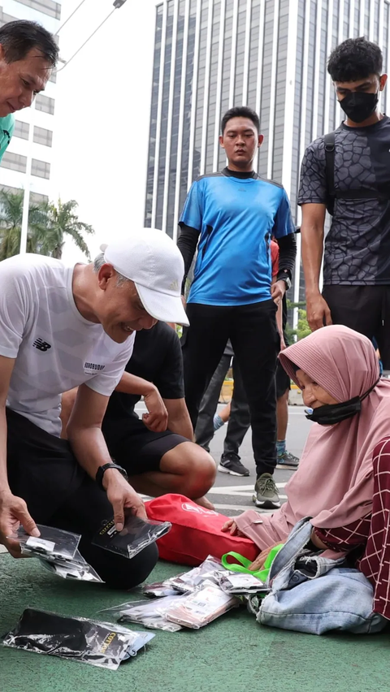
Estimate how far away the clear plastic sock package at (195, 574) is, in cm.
262.3
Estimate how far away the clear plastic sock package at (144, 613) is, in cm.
234.6
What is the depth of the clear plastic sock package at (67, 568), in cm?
202.0
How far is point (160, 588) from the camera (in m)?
2.59
